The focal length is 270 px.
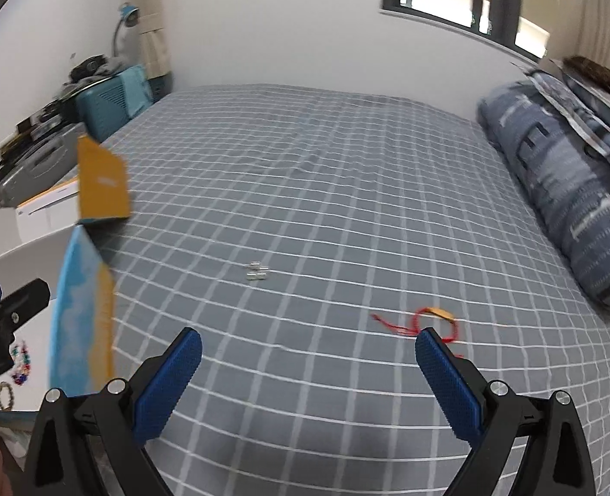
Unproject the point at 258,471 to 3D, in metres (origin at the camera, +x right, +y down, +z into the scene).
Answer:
(-0.045, 0.209, 0.181)

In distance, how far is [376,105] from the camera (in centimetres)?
85.9

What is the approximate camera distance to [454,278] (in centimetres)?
36.3

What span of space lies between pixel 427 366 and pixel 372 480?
0.19 metres

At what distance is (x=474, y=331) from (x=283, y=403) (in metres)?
0.26

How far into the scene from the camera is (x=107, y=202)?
1.117 ft

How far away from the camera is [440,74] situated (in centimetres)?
77.7

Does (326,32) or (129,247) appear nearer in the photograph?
(129,247)

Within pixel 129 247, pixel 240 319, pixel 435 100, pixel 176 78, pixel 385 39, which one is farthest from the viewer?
pixel 176 78

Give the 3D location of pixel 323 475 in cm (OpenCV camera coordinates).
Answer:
(1.6, 21.3, 18.0)

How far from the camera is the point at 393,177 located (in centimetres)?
58.9

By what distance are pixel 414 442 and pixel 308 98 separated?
3.387 ft

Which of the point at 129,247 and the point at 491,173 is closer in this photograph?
the point at 129,247

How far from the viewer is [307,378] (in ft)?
0.83

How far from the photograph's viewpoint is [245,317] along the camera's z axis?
1.006 ft

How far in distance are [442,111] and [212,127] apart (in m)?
0.86

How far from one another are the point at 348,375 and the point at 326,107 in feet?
2.84

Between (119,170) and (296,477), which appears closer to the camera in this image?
(296,477)

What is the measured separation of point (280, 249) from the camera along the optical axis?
39.8cm

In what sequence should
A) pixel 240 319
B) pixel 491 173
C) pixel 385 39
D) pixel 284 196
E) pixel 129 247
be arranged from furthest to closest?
1. pixel 385 39
2. pixel 491 173
3. pixel 284 196
4. pixel 129 247
5. pixel 240 319

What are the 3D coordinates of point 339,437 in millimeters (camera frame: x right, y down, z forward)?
(33, 183, 209)

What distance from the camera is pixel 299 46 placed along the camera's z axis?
2.765 feet

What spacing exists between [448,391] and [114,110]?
4.189 ft
